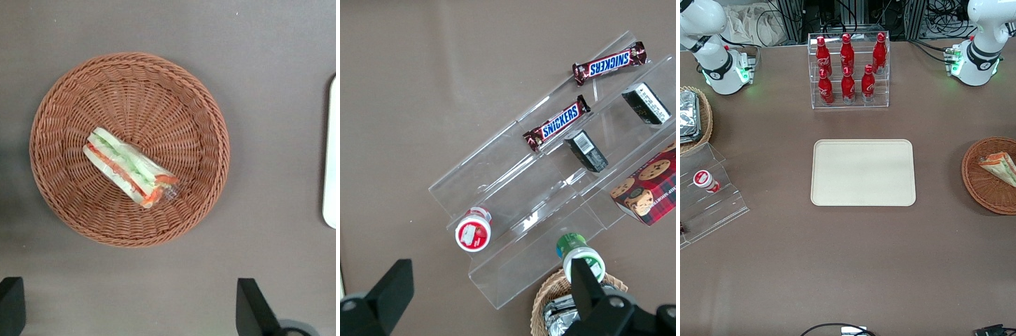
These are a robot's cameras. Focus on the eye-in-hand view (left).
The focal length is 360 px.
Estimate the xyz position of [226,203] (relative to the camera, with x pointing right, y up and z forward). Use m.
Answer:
(0.097, -0.058, 0.608)

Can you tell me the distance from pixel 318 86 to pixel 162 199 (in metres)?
0.299

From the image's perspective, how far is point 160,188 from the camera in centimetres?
47.6

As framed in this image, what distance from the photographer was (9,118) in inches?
22.35

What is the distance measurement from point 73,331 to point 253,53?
1.926 ft

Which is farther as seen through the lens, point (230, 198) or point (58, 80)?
point (230, 198)

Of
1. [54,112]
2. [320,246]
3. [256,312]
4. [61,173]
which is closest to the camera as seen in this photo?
[256,312]

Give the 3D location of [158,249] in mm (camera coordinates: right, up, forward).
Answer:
(-17, -143, 633)

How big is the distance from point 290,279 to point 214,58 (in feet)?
1.335

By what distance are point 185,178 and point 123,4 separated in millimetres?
278

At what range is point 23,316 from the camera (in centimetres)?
14.8

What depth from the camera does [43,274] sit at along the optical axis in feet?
2.117

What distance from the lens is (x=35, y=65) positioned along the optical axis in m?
0.546

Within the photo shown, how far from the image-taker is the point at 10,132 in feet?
1.881

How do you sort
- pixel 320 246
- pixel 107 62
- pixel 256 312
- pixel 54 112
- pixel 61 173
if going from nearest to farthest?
pixel 256 312 → pixel 107 62 → pixel 54 112 → pixel 61 173 → pixel 320 246

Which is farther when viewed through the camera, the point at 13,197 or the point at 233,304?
the point at 233,304

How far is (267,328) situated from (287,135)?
50.0cm

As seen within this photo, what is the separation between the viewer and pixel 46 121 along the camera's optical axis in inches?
20.54

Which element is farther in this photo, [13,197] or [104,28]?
[13,197]

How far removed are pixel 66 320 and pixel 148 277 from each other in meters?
0.181

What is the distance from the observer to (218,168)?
53.3cm

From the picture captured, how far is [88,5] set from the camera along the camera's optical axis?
0.523 meters

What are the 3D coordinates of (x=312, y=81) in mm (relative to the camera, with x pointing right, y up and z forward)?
(220, 132, 555)
